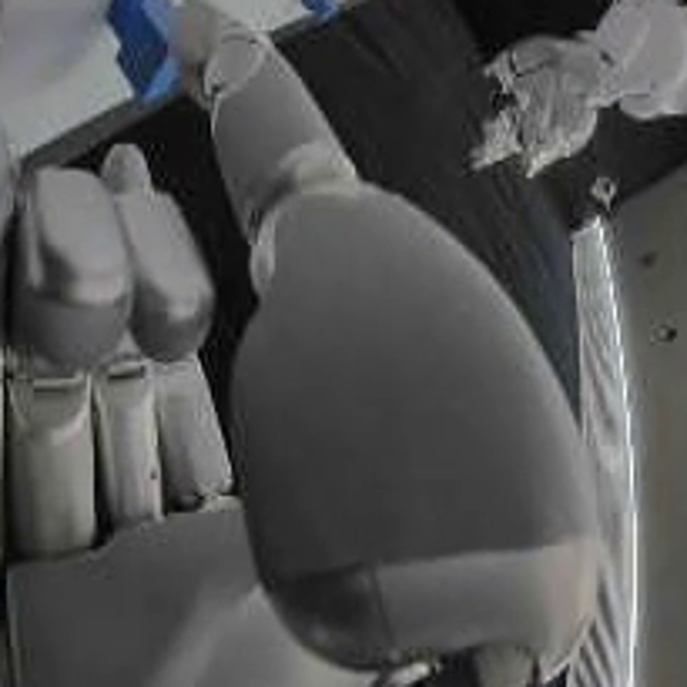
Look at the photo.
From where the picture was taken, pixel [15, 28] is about 0.080 m away.
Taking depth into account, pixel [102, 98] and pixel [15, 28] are 0.086 m apart.
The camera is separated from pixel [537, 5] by 2.192 m.
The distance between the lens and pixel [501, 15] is 2.308 m.
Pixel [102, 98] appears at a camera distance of 0.160 m.
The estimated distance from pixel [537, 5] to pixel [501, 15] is 0.224 m.
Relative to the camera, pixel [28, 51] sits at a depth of 0.092 m.
